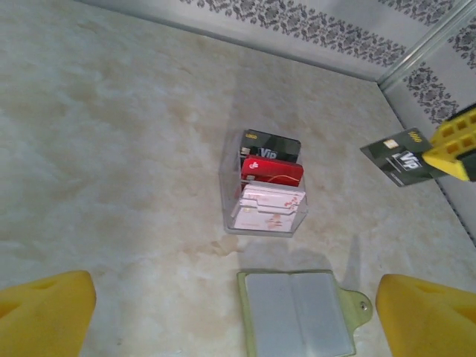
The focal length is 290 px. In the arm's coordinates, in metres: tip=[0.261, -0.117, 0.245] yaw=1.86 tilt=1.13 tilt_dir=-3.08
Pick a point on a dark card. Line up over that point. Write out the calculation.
Dark card: pixel (398, 156)
Where the gripper would land: (121, 352)
Gap right in the image ≈ 0.198 m
Gap up in the image ≈ 0.162 m
Image right, in the arm's axes = (cos(yaw), sin(yaw)) = (cos(1.86), sin(1.86)) = (-0.285, 0.958)
Image up, in the arm's axes = (-sin(yaw), cos(yaw)) = (-0.958, -0.285)
Move = gap right · image right + gap up · image up = 0.198 · (-0.285, 0.958) + 0.162 · (-0.958, -0.285) = (-0.212, 0.144) m
Goal = tip + move = (0.261, -0.117) + (-0.212, 0.144) = (0.049, 0.027) m
Distance to move = √((-0.212)² + 0.144²) = 0.256 m
Lined up before the move (within 0.02 m)? 0.256 ≥ 0.02, so no
